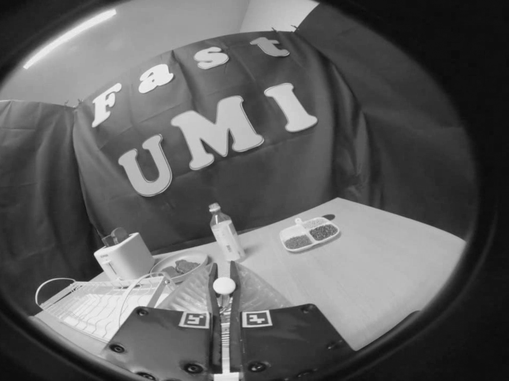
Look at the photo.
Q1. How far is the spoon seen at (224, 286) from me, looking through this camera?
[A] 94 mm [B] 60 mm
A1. [A] 94 mm

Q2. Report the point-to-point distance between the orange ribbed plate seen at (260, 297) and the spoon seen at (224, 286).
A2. 25 mm

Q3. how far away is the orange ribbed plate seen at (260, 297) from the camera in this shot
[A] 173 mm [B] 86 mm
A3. [B] 86 mm

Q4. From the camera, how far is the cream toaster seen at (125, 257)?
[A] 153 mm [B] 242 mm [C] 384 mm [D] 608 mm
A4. [C] 384 mm

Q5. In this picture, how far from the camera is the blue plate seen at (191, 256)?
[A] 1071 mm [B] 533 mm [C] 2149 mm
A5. [B] 533 mm

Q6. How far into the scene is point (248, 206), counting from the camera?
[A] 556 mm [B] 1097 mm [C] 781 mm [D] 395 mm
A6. [C] 781 mm

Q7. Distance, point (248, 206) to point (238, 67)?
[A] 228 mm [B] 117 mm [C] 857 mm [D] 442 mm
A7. [C] 857 mm

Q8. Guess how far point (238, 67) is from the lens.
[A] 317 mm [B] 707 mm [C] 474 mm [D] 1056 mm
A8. [B] 707 mm

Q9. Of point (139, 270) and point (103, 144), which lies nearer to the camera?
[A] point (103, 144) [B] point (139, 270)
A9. [B] point (139, 270)

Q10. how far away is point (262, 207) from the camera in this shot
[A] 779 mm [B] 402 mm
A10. [A] 779 mm

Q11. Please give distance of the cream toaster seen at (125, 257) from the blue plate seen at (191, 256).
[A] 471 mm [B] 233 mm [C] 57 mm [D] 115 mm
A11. [B] 233 mm

